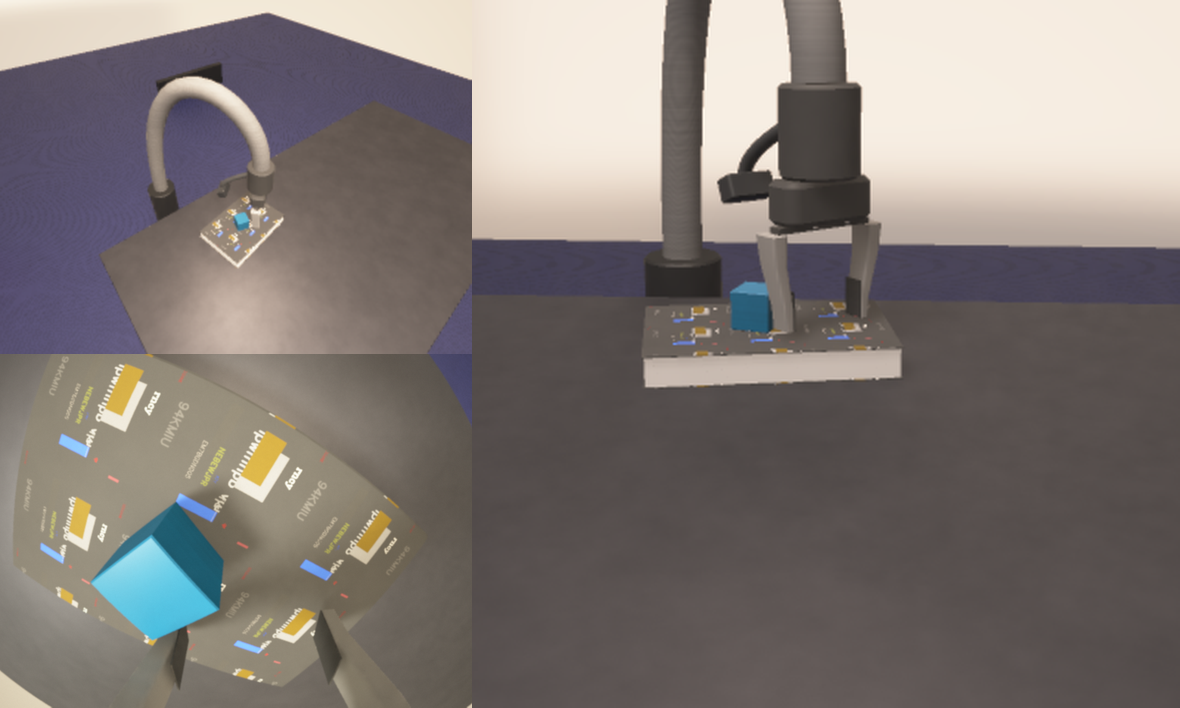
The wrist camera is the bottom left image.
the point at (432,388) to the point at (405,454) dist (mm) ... 50
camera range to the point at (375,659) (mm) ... 198
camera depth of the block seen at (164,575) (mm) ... 78
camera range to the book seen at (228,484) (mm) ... 101
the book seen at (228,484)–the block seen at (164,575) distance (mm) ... 46
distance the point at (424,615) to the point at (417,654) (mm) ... 75
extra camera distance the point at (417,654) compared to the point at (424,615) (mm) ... 28
